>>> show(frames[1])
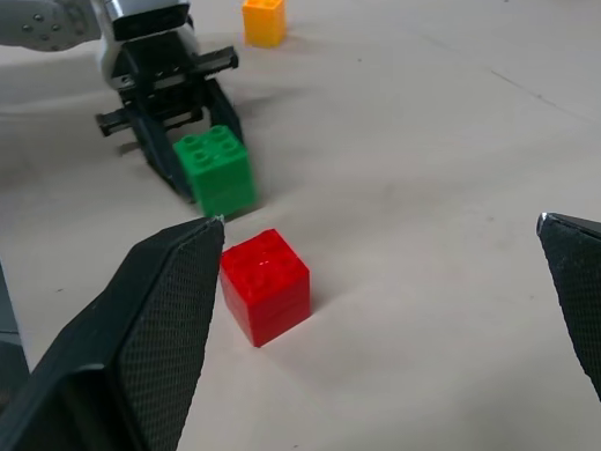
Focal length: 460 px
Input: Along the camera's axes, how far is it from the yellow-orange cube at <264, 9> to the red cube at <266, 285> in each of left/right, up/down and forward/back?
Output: right: 3.4 centimetres, down: 19.0 centimetres, back: 19.9 centimetres
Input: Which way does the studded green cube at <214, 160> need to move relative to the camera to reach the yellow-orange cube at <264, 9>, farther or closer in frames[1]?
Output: farther
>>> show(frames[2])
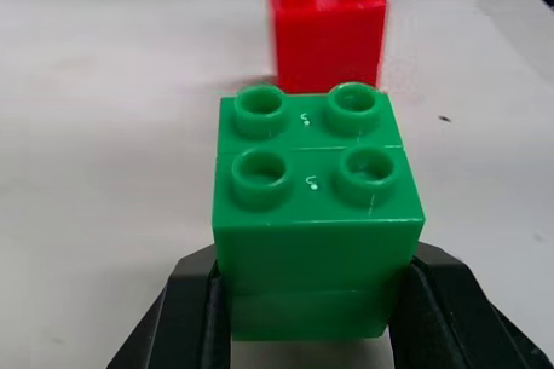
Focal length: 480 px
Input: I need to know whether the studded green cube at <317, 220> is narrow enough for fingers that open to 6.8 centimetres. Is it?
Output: yes
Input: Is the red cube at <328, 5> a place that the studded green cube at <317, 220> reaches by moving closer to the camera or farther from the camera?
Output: farther
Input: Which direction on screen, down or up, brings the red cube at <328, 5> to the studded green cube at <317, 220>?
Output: down
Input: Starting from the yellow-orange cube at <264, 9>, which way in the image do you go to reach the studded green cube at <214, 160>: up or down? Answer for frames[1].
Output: down
